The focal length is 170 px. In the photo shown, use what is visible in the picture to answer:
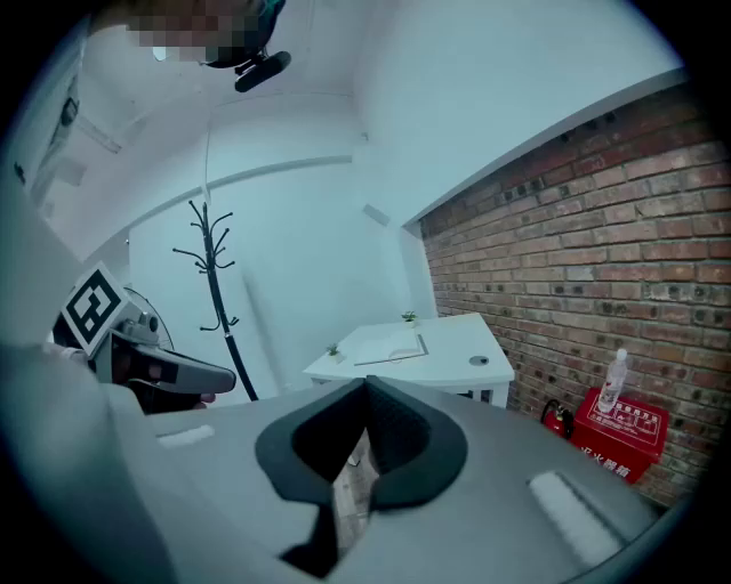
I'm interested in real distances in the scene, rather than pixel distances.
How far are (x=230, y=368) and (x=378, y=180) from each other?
1.903 m

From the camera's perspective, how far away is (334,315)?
1.289 m

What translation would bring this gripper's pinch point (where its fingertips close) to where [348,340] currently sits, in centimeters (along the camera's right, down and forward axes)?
(-9.1, 25.2, 90.4)

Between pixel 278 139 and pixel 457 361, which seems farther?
pixel 278 139

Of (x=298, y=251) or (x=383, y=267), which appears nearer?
(x=298, y=251)

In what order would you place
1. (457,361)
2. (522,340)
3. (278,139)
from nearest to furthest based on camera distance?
(457,361)
(522,340)
(278,139)

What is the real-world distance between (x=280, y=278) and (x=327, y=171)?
970mm

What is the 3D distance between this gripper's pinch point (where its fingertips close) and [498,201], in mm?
936

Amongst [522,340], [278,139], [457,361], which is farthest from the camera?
[278,139]

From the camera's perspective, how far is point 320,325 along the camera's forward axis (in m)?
1.264

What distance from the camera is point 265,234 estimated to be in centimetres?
116.5

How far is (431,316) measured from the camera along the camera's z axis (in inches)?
52.20

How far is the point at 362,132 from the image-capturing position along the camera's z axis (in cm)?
127.6

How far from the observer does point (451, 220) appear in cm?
95.5

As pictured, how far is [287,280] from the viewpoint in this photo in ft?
3.975

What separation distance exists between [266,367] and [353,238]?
4.015ft

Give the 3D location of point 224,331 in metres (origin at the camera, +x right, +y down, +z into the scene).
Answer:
(-0.731, 0.216, 0.738)

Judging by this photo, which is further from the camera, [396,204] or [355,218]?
[355,218]

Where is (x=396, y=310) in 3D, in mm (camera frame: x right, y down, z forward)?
(263, 174, 1408)

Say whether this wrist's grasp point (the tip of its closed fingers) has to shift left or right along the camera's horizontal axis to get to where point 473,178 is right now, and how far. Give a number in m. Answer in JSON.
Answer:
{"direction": "right", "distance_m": 0.483}

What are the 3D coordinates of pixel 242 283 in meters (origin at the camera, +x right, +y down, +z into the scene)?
(-0.912, -0.048, 1.128)

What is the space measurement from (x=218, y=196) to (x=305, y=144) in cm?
84.1

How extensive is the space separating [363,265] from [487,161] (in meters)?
1.033

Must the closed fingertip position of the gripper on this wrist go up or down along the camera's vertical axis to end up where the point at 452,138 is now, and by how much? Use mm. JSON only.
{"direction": "up", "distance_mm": 736}

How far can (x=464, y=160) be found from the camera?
0.577 meters

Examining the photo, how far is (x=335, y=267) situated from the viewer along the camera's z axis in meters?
1.298

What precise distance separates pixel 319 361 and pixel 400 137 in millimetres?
1431
